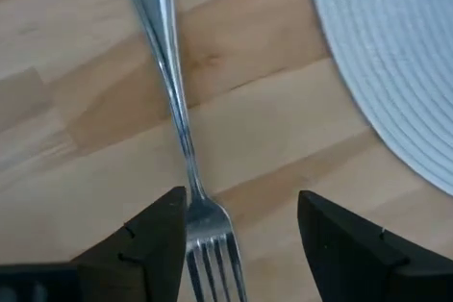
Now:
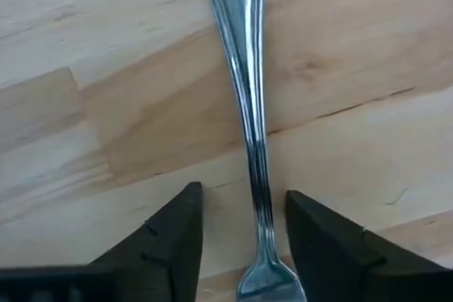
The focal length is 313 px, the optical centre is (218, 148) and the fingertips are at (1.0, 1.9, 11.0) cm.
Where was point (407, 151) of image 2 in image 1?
[286, 111]
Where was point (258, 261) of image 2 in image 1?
[192, 198]
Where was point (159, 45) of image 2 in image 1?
[102, 48]
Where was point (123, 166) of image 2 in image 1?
[85, 140]
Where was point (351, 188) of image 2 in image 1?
[252, 141]
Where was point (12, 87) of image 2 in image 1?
out of view
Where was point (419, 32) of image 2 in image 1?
[283, 30]
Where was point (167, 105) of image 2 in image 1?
[113, 92]
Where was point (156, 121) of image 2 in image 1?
[106, 105]
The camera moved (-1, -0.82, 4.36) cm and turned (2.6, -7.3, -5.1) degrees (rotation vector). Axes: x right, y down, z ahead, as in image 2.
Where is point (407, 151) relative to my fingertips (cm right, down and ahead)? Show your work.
Match in image 1: (286, 111)
Lens distortion: small
Without the rotation = (286, 111) rotated by (-2.6, 7.3, 5.1) degrees = (331, 132)
Shift in x = 331 − 407 = -76 px
Pixels from centre = 331 − 218 = 113 px
Depth = (focal length × move right − pixels from centre × move ahead) / shift = (313 × (-1) − 113 × 4.36) / (-76) = (-313 − 492.68) / (-76) = -805.68 / (-76) = 10.6 cm
Right of the camera = (x − centre x) × depth / focal length = (407 − 218) × 10.6 / 313 = 6.4 cm
Down from the camera = (y − centre y) × depth / focal length = (151 − 148) × 10.6 / 313 = 0.1 cm
Offset = (right, down, depth) − fingertips = (6.4, 0.1, 10.6) − (1.0, 1.9, 11.0) = (5.4, -1.8, -0.4) cm
Between the fingers? no
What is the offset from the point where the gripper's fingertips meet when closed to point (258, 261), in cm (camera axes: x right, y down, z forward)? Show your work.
Match in image 1: (192, 198)
Lens distortion: small
Without the rotation = (192, 198) rotated by (-2.6, 7.3, 5.1) degrees = (227, 212)
Shift in y = 212 − 261 = -49 px
Pixels from centre = 212 − 148 = 64 px
Depth = (focal length × move down − pixels from centre × move ahead) / shift = (313 × (-0.82) − 64 × 4.36) / (-49) = (-256.66 − 279.04) / (-49) = -535.7 / (-49) = 10.9 cm
Right of the camera = (x − centre x) × depth / focal length = (258 − 218) × 10.9 / 313 = 1.4 cm
Down from the camera = (y − centre y) × depth / focal length = (261 − 148) × 10.9 / 313 = 3.9 cm
Offset = (right, down, depth) − fingertips = (1.4, 3.9, 10.9) − (1.0, 1.9, 11.0) = (0.4, 2.0, -0.1) cm
Between the fingers? no
